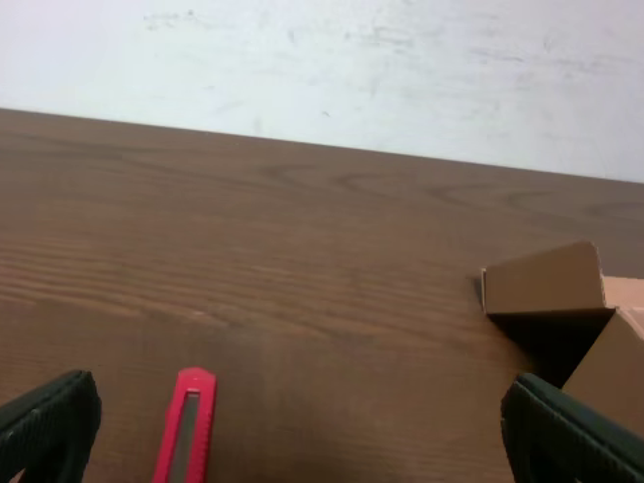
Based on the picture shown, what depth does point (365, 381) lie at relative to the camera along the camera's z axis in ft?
0.948

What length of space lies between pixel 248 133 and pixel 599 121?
447 millimetres

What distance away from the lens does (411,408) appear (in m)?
0.277

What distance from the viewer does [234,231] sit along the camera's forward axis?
405 mm

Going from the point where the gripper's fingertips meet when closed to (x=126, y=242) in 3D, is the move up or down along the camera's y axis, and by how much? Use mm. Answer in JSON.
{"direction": "up", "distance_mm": 33}

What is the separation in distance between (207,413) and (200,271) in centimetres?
13.8

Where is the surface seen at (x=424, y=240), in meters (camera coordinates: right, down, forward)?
(0.100, -0.001, 0.436)

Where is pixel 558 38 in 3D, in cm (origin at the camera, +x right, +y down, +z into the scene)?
(27.0, -23.2, 51.0)

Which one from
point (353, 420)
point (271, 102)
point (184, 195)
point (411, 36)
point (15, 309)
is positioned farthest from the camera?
point (271, 102)

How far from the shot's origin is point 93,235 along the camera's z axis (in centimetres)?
37.2

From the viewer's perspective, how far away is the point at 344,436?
0.254m

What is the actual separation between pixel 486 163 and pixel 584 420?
22.42 inches

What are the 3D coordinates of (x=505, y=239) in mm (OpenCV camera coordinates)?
(188, -2, 458)

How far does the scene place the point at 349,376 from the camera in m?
0.290

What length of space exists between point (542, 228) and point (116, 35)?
0.542m

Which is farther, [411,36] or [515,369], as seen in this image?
[411,36]

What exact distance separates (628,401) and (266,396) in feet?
0.624

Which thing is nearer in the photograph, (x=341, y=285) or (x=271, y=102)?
(x=341, y=285)

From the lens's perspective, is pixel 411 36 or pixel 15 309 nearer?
pixel 15 309

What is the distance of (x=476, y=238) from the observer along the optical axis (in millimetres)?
454

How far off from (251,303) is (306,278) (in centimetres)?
5.5

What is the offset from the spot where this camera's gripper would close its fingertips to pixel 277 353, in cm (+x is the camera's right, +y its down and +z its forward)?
(-2.5, 4.3, 20.2)

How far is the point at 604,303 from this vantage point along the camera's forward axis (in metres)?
0.234

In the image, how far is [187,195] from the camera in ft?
1.468

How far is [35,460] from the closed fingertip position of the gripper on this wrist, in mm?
50

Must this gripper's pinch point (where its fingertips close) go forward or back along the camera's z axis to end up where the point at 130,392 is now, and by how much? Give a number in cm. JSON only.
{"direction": "forward", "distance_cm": 16.1}

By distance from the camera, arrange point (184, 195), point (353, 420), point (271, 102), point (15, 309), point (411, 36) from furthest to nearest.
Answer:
point (271, 102), point (411, 36), point (184, 195), point (15, 309), point (353, 420)
